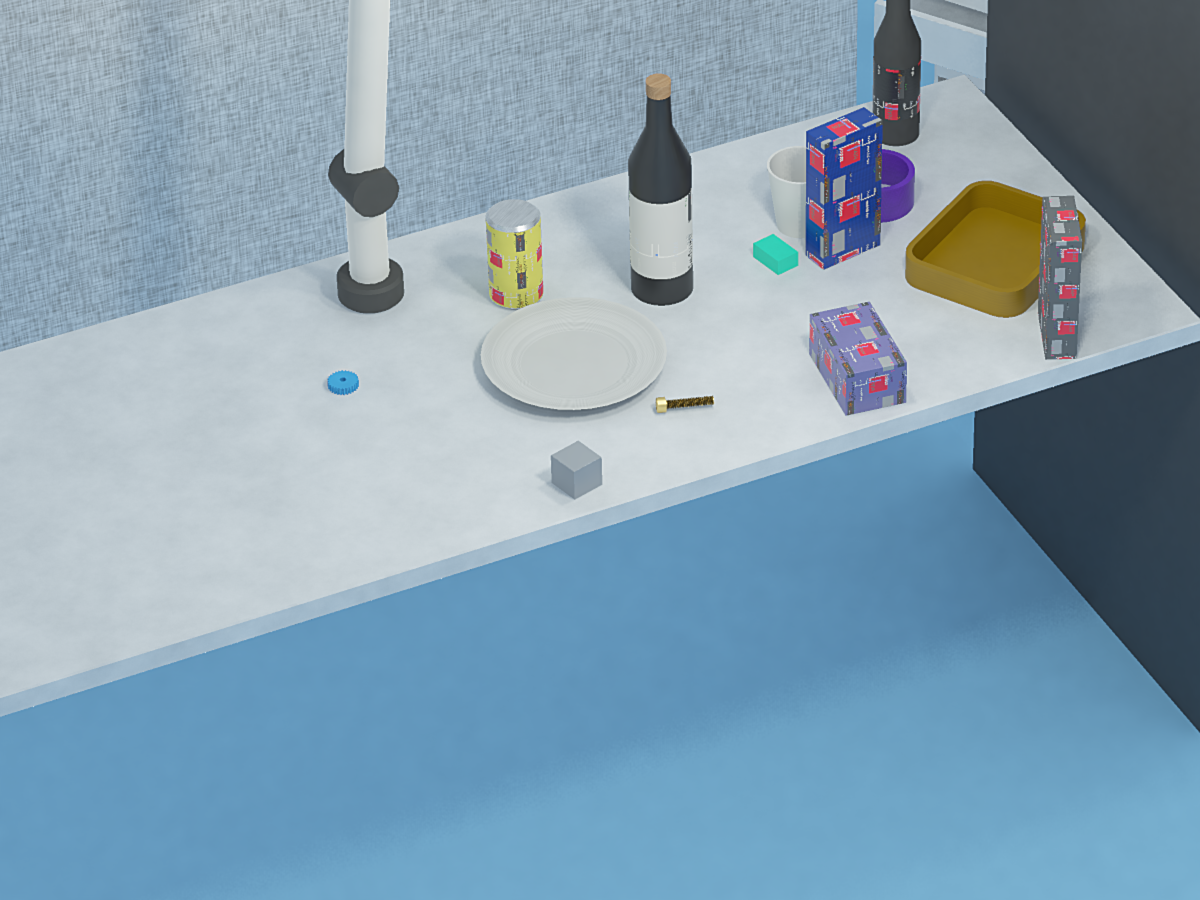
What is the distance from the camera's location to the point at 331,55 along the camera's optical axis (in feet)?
19.75

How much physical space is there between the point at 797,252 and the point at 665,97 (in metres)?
0.31

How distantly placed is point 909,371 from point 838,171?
269 millimetres

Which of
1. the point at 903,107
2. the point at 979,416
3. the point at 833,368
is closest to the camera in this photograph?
the point at 833,368

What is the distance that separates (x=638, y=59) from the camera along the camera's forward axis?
624.1cm

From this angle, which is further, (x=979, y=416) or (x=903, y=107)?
(x=979, y=416)

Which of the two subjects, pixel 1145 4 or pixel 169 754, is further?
pixel 169 754

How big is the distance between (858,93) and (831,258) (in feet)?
5.03

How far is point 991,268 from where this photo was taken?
5731mm

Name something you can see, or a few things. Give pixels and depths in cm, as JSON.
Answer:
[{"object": "gear", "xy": [343, 382], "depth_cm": 557.2}, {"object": "bottle", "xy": [660, 204], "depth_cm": 559.9}]

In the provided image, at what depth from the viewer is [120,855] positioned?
19.472ft

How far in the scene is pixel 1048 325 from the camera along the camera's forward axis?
5.56 metres

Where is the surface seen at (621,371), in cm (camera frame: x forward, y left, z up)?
(558.5, -2.5, 9.3)

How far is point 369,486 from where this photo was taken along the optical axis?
543.2 centimetres

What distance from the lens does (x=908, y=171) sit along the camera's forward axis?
229.42 inches

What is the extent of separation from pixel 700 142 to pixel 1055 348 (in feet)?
3.07

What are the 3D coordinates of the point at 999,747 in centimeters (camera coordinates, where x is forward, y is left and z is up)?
(605.5, -51.3, -38.2)

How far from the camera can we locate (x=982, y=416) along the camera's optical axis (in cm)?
642.2
